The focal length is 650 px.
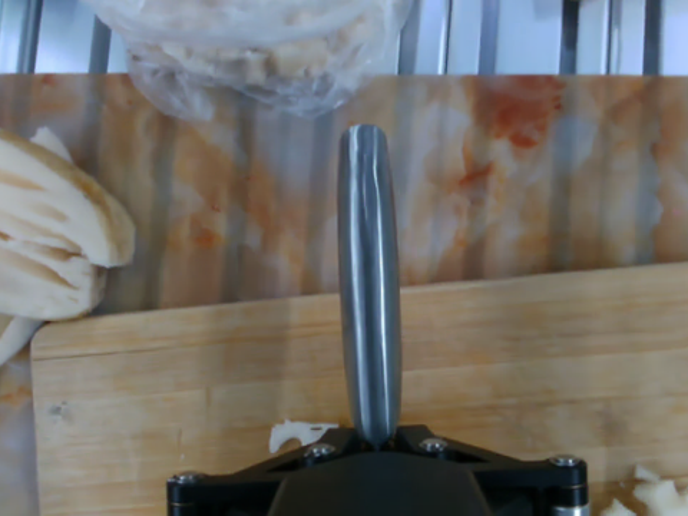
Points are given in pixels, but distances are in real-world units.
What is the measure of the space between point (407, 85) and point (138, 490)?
0.236 m

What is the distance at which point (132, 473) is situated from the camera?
0.311 m

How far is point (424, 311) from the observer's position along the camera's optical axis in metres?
0.299

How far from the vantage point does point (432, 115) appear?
0.325 meters

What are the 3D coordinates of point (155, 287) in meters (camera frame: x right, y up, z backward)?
(-0.096, -0.015, -0.337)

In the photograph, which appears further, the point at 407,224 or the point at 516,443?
the point at 407,224

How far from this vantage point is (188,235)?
337mm

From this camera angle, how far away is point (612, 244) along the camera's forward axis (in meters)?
0.308

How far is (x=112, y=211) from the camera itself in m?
0.325

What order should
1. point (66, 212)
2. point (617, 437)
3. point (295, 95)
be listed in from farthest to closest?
point (295, 95) → point (66, 212) → point (617, 437)

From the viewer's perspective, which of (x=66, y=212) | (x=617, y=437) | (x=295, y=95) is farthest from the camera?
(x=295, y=95)

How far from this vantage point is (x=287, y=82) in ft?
1.066

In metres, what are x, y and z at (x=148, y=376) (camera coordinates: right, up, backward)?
(-0.093, -0.056, -0.314)

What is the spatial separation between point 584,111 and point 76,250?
253 mm

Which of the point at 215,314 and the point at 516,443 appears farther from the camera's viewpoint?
the point at 215,314

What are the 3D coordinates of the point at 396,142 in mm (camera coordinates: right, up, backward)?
(26, 58, -327)

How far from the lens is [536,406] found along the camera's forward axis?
0.289 m

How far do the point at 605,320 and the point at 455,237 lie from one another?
0.081 m

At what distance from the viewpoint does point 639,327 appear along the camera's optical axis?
286mm

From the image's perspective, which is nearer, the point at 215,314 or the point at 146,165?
the point at 215,314

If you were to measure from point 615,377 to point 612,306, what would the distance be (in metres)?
0.032

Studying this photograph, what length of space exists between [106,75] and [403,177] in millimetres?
165

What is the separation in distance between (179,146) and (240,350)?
11.2 centimetres
